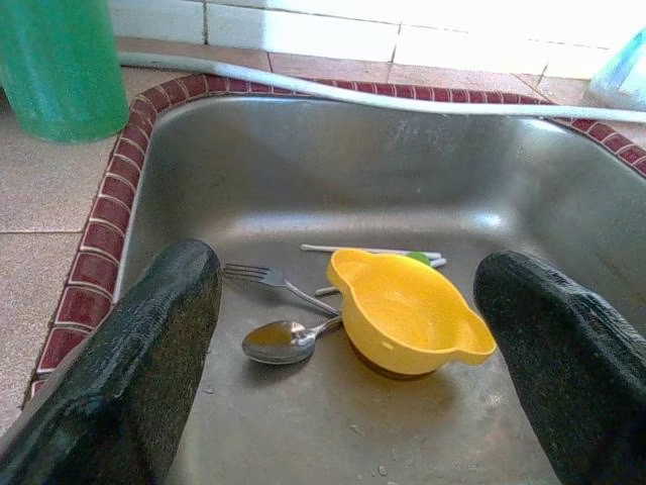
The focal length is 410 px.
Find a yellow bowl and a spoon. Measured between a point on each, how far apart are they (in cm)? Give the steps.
Yellow bowl: pixel (409, 320), depth ≈ 33.8 cm
Spoon: pixel (281, 343), depth ≈ 31.6 cm
Offset across the image ≈ 10.5 cm
Depth offset = 33.8 − 31.6 = 2.2 cm
Distance = √(offset across the image² + depth offset²) = √(10.5² + 2.2²) = 10.7 cm
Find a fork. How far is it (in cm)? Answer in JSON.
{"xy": [270, 277], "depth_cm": 37.5}
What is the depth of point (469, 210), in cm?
45.7
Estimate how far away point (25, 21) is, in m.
0.190
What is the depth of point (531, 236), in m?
0.435
